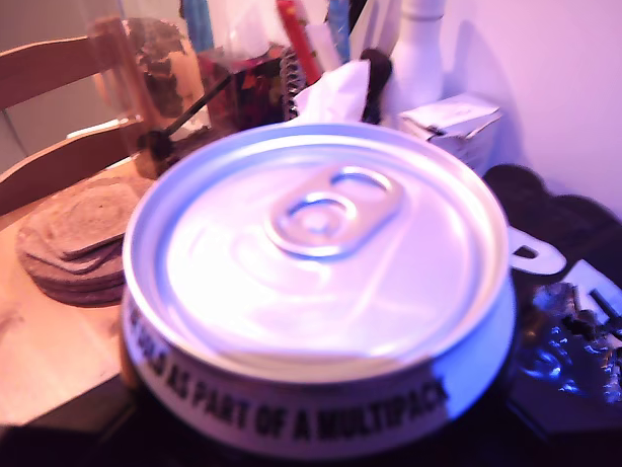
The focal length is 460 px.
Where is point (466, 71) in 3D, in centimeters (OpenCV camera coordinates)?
(16.8, -17.5, 50.0)

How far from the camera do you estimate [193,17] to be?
1.880 ft

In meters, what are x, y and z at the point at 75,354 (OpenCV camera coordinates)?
(-0.227, 0.117, 0.445)

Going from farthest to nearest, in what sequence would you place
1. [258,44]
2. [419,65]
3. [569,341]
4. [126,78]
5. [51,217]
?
1. [258,44]
2. [126,78]
3. [51,217]
4. [419,65]
5. [569,341]

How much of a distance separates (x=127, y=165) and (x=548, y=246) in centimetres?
55.8

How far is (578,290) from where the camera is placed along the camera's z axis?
34.3 cm

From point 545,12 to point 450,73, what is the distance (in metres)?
0.12

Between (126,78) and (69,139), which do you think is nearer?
(126,78)

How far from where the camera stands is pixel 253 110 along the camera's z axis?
2.238 feet

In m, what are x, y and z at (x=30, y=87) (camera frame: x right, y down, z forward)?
(-0.364, -0.190, 0.602)

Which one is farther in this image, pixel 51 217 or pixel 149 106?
pixel 149 106

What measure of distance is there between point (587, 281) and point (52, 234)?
0.52 metres

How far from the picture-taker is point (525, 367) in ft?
0.96

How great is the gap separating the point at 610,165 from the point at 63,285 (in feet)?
1.80

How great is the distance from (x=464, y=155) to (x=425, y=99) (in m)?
0.07

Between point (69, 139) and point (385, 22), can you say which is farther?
point (69, 139)

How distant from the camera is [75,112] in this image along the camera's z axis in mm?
1676

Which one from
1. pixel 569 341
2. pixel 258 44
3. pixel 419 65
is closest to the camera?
pixel 569 341

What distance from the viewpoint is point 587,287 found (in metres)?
0.35

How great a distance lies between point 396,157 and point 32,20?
165.1 centimetres

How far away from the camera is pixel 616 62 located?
0.39 meters

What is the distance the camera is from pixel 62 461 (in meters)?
0.07

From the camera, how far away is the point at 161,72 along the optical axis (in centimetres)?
58.1
